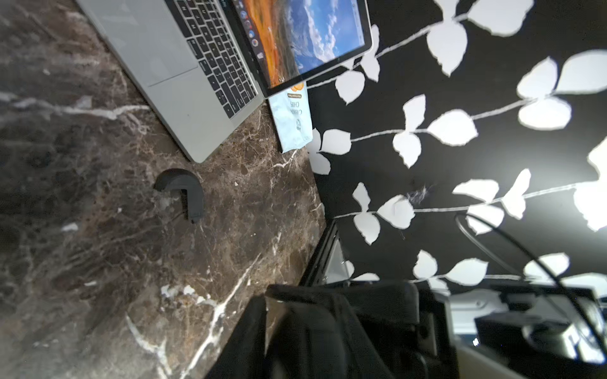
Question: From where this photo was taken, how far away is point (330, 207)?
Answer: 70.4 centimeters

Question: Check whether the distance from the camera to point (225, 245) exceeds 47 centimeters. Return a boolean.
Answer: False

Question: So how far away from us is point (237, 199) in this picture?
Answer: 30.5 centimeters

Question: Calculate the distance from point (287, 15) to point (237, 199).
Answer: 27.7 centimeters

